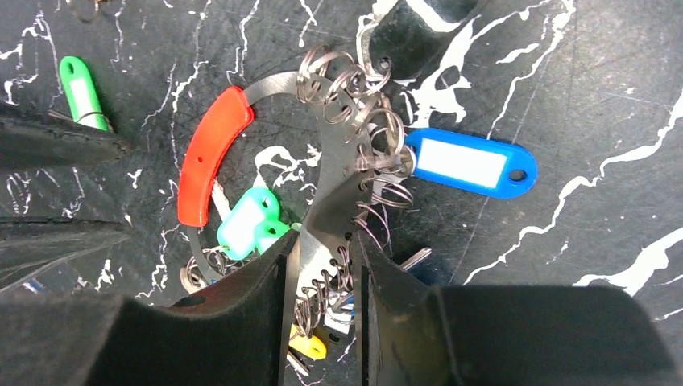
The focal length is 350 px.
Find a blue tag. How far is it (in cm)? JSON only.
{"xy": [470, 163], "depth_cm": 12.8}
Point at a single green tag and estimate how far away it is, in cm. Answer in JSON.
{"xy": [80, 93], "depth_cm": 18.5}
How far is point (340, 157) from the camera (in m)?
0.146
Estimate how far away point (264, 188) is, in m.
0.171
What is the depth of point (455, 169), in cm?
13.1
